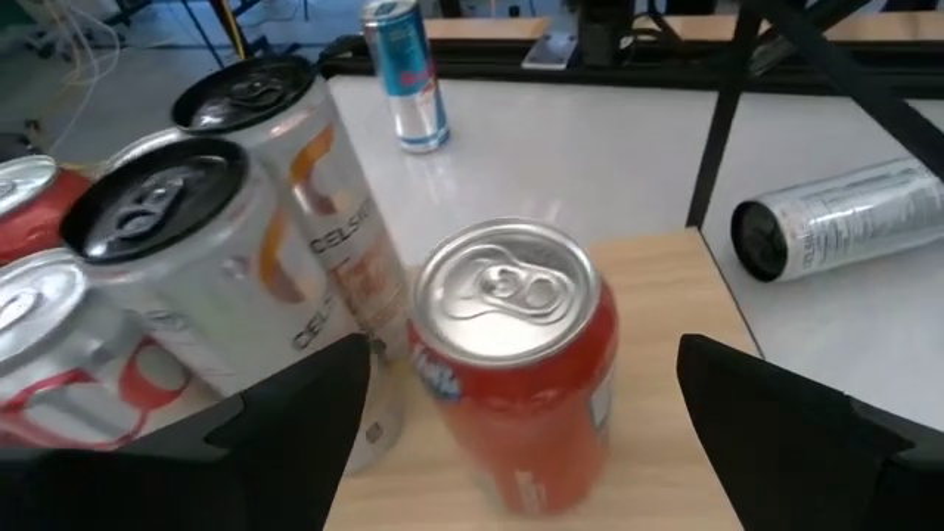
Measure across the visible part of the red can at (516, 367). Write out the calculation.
Real size ≈ 5.5 cm
Endpoints: (416, 367), (612, 367)
Apparent size = 612 − 416 = 196 px
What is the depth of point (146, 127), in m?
2.57
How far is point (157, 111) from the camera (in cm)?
268.0
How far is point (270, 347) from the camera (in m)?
0.15
